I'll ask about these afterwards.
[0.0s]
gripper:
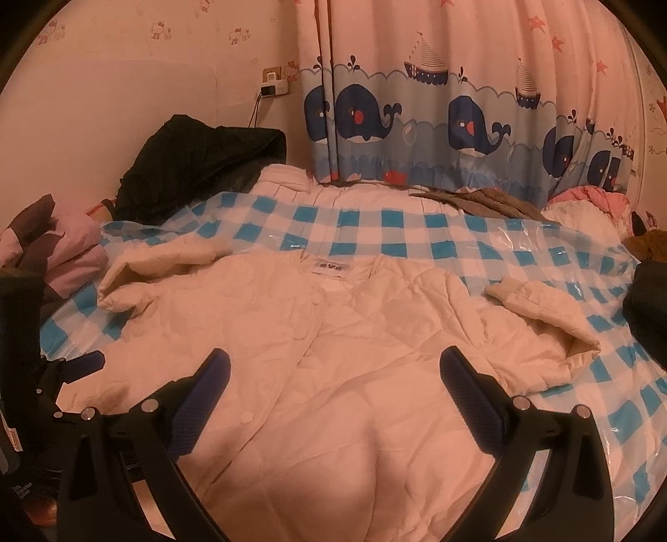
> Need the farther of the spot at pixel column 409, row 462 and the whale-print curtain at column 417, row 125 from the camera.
the whale-print curtain at column 417, row 125
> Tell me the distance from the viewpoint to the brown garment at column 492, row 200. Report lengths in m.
0.584 m
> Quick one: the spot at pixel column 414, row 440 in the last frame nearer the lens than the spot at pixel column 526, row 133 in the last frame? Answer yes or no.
yes
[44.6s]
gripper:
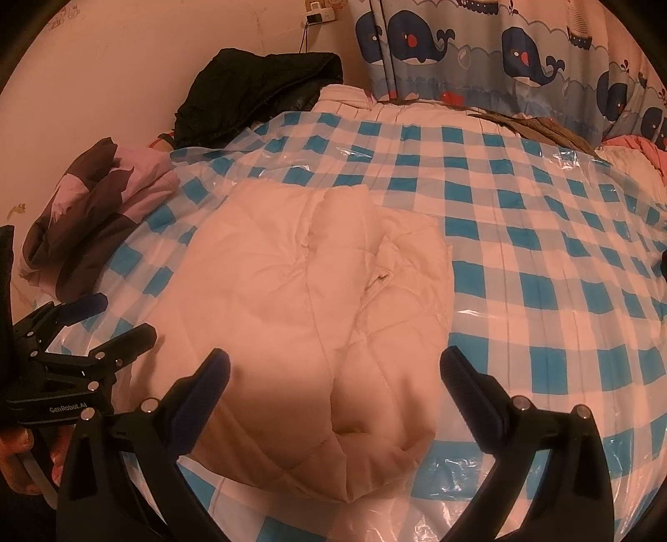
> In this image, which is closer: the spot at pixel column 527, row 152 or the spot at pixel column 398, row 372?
the spot at pixel column 398, row 372
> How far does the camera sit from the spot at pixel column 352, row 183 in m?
0.435 m
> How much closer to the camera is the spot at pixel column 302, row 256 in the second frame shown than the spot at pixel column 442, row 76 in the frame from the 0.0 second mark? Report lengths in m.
0.376 m
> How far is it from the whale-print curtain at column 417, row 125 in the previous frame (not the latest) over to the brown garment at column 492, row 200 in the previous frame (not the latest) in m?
0.336 m
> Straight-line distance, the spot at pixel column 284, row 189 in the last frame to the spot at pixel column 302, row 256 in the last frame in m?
0.099 m
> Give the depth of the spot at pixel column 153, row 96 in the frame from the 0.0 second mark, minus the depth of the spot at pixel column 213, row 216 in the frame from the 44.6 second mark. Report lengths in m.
0.257 m
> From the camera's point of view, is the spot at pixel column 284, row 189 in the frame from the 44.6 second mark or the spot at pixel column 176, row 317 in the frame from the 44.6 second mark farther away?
the spot at pixel column 284, row 189 in the frame from the 44.6 second mark
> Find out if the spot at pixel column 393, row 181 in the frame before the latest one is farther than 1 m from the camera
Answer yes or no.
no
